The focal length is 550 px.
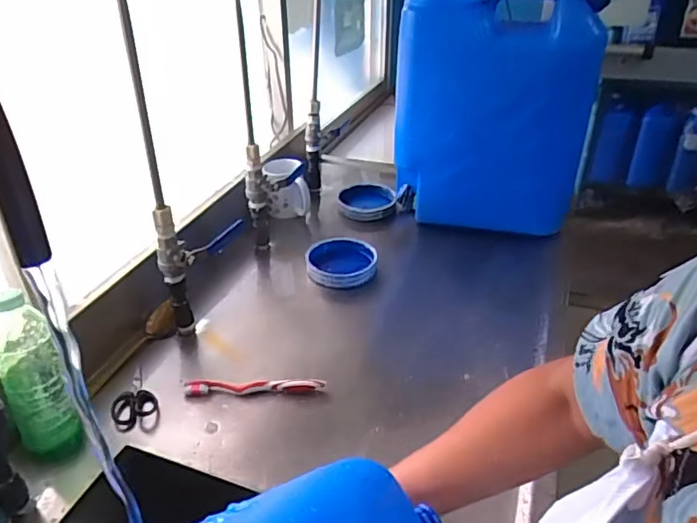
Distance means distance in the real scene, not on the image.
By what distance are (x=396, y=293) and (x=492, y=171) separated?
309 mm

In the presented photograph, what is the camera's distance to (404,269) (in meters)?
0.949

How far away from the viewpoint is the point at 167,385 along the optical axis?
2.416 feet

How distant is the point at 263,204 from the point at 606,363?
2.255 feet

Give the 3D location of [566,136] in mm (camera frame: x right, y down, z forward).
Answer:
(395, -227, 1012)

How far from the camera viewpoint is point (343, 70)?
154.1cm

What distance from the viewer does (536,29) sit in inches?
35.31

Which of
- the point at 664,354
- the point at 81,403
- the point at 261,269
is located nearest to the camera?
the point at 664,354

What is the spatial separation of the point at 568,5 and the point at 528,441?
26.54 inches

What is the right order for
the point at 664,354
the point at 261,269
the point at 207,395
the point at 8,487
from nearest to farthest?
the point at 664,354, the point at 8,487, the point at 207,395, the point at 261,269

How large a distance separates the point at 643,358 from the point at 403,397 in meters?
0.440

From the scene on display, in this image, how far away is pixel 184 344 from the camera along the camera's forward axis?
811mm

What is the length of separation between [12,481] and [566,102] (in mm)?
959

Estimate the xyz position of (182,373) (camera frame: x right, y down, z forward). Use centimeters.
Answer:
(-23.3, 15.7, 77.4)

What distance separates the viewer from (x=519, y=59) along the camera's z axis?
90.0 centimetres

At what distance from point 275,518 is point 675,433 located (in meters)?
0.209

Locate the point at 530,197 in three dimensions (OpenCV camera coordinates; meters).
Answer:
(0.352, -0.125, 1.077)

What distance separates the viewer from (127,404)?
0.701 metres

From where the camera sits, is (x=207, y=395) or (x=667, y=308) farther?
(x=207, y=395)

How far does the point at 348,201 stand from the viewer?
112.5 centimetres

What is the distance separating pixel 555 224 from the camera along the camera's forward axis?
3.708 feet

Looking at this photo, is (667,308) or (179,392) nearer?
(667,308)
